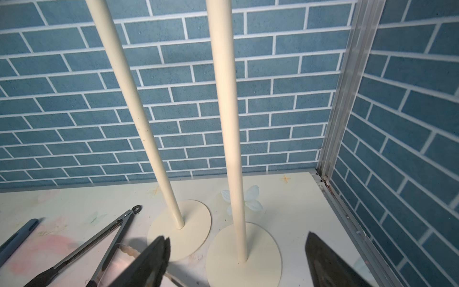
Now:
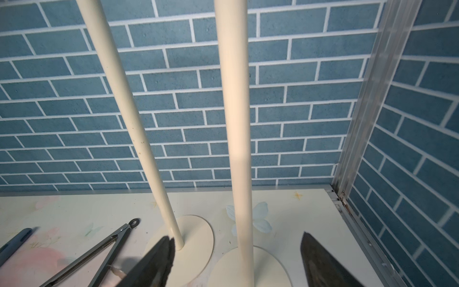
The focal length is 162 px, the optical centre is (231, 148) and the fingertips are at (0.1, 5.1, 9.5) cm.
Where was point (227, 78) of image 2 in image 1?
[219, 78]
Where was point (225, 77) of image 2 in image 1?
[217, 77]
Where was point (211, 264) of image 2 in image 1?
[209, 239]
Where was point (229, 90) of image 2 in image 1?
[221, 90]
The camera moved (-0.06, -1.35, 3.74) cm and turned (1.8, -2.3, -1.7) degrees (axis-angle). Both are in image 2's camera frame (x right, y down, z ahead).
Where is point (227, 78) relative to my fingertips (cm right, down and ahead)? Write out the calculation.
In image 1: (219, 78)
Lens distortion: small
Without the rotation = (219, 78) rotated by (-1.8, 2.3, 1.7) degrees = (228, 84)
Disparity in y = 84 − 78 = 6 px, too small to triangulate
Estimated depth ≈ 10.4 cm
Right of the camera ≈ -0.3 cm
Down from the camera ≈ -4.2 cm
From the fingertips = (right, down, depth) − fingertips = (-0.3, -4.2, 10.4) − (0.1, 5.1, 9.5) = (-0.4, -9.3, 0.9) cm
Between the fingers? no
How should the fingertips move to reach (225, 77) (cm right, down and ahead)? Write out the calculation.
In image 1: (217, 77)
Lens distortion: small
Without the rotation = (217, 77) rotated by (-1.8, 2.3, 1.7) degrees = (226, 83)
Disparity in y = 83 − 77 = 6 px, too small to triangulate
Estimated depth ≈ 10.5 cm
Right of the camera ≈ -0.4 cm
Down from the camera ≈ -4.3 cm
From the fingertips = (right, down, depth) − fingertips = (-0.4, -4.3, 10.5) − (0.1, 5.1, 9.5) = (-0.5, -9.4, 1.0) cm
Between the fingers? no
